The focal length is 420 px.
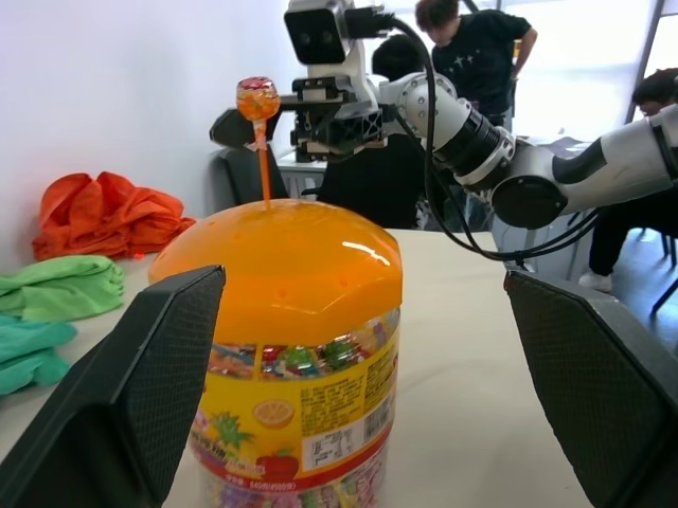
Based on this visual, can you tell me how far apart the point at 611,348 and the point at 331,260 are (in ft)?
0.46

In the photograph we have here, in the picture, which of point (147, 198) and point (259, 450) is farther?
point (147, 198)

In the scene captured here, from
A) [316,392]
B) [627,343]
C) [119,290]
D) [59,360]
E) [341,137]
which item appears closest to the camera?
[627,343]

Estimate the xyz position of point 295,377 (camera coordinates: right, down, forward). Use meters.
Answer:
(-0.017, 0.054, 0.189)

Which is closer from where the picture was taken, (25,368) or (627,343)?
(627,343)

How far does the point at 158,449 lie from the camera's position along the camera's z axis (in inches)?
2.61

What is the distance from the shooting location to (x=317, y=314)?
180mm

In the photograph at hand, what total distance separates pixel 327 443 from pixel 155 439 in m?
0.16

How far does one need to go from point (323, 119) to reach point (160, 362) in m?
0.28

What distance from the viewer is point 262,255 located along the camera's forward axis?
0.19 m

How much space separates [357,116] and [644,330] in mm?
278

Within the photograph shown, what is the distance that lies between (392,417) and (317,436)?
0.232 ft

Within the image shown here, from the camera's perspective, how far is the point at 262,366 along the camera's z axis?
18.7 cm

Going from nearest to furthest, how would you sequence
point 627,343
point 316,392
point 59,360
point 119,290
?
point 627,343 → point 316,392 → point 59,360 → point 119,290

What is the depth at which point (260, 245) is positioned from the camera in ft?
0.65

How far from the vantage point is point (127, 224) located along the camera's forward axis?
776mm

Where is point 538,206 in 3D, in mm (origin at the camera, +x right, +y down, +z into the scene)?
(184, -45, 375)

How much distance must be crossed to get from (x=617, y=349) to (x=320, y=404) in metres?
0.15

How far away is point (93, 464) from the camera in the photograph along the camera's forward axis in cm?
5.7

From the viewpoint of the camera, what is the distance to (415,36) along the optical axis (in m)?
0.30

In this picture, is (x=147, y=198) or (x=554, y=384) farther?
(x=147, y=198)

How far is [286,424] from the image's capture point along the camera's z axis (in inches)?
7.84

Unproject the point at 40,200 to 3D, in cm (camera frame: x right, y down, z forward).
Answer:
(-51.6, -9.9, 73.9)
